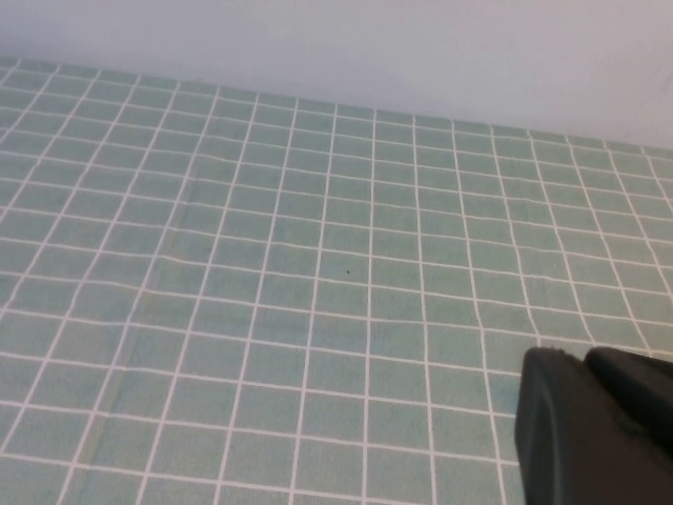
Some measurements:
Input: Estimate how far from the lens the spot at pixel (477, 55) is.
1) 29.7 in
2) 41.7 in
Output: 1
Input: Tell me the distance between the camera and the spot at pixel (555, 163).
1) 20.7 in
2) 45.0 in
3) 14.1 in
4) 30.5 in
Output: 4
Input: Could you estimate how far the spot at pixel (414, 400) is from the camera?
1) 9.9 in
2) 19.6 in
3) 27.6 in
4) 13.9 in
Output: 2
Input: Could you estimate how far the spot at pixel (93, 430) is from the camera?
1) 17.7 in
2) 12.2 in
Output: 1
